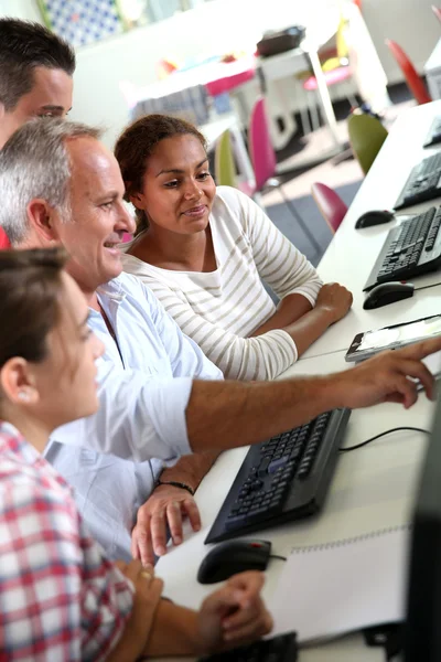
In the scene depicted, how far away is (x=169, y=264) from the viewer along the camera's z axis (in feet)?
7.36

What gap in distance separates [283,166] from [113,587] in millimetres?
6869

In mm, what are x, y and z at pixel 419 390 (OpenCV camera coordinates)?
(345, 102, 1518)

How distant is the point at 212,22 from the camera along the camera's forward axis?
887 cm

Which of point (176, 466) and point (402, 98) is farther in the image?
point (402, 98)

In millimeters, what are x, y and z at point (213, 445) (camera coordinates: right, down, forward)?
(-11, 171, 1310)

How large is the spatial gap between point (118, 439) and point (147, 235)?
3.40 feet

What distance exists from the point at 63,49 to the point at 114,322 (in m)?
0.94

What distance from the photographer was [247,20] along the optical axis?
348 inches

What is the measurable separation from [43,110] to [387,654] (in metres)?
1.64

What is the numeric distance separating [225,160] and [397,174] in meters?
1.58

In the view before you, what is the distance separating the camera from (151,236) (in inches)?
90.8

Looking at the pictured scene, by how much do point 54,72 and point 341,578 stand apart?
5.20 ft

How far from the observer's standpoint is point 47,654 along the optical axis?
0.85 meters

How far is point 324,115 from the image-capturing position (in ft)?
26.1

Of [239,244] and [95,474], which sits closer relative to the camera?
[95,474]

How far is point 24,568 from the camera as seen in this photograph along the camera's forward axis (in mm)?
867

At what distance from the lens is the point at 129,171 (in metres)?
2.27

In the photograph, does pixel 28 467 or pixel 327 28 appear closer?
pixel 28 467

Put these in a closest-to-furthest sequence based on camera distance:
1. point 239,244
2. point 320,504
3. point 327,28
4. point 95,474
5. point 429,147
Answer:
point 320,504
point 95,474
point 239,244
point 429,147
point 327,28

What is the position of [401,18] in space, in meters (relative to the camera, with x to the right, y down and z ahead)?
(1.80, -3.11, 8.70)

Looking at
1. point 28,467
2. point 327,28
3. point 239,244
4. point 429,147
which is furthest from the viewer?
point 327,28

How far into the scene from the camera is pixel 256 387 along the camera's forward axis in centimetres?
131
